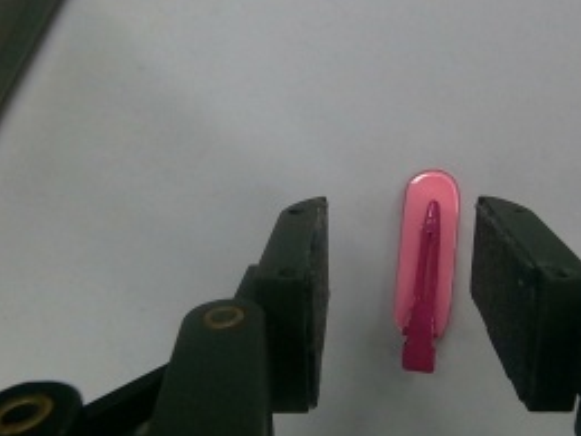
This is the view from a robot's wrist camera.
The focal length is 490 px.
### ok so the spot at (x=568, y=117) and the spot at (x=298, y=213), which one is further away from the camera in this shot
The spot at (x=568, y=117).

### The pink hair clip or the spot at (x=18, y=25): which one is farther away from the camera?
The spot at (x=18, y=25).

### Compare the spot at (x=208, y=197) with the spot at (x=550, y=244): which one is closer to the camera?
The spot at (x=550, y=244).

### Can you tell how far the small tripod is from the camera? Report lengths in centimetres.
There isn't a small tripod in this view.

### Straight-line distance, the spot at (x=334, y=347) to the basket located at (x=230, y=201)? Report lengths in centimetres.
No basket in view, so I can't say.

